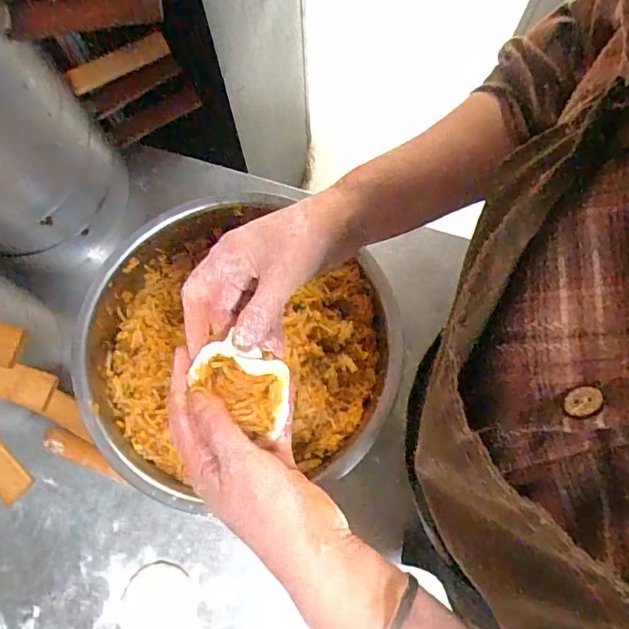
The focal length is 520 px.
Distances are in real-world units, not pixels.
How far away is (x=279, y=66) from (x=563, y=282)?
1.058m

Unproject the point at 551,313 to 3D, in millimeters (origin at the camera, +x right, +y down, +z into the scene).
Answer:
(83, 0, 184)

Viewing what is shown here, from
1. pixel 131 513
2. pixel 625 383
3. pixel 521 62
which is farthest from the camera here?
pixel 131 513

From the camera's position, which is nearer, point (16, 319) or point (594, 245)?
point (594, 245)

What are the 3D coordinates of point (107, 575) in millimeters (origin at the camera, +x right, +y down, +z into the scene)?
(-205, 259, 519)

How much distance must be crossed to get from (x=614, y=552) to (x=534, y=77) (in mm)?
280

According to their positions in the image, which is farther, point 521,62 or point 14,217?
point 14,217

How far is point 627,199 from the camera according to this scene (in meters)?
0.173

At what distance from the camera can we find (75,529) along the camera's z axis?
52.9 centimetres

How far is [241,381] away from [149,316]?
22.1 centimetres

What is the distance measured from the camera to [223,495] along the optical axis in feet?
0.917

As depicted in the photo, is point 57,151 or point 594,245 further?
point 57,151

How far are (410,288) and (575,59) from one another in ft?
1.028

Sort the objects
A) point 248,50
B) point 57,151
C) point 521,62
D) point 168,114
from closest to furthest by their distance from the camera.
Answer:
point 521,62, point 57,151, point 168,114, point 248,50

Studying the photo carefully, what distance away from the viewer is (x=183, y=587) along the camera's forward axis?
517 mm

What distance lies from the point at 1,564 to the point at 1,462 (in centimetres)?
19.2

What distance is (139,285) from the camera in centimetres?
53.0

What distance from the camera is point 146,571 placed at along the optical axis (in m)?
0.520

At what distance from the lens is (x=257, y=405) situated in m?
0.325

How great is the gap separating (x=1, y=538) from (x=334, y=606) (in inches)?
16.88

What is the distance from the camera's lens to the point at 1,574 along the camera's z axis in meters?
0.518

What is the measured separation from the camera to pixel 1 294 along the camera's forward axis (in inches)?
19.13

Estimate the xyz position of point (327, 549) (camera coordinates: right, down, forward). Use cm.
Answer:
(0.7, 11.9, 26.6)
